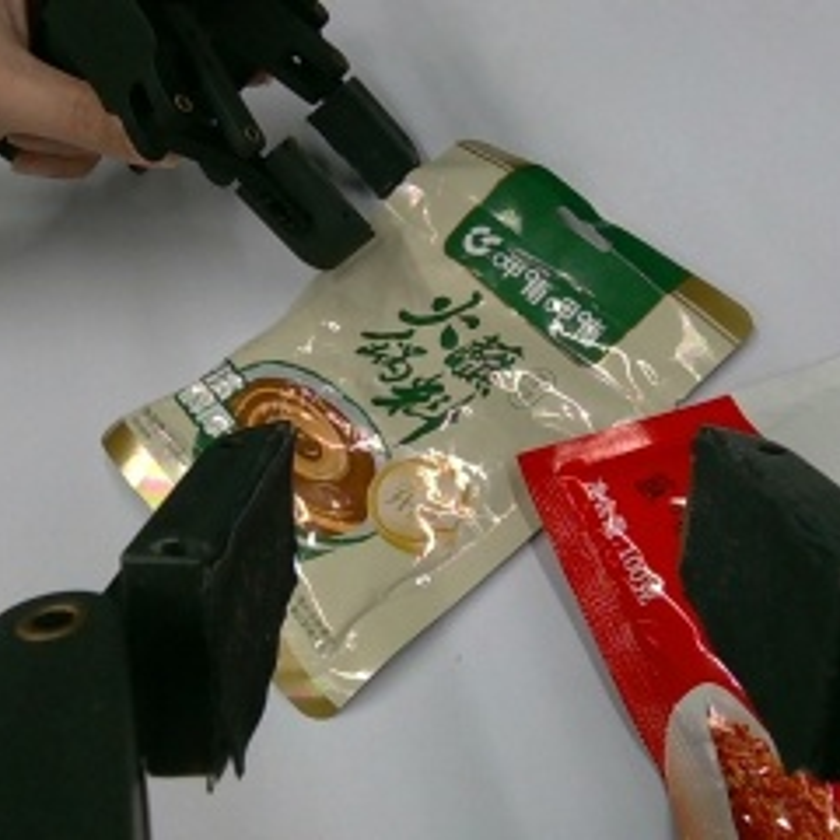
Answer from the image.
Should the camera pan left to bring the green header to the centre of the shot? no
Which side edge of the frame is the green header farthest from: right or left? left
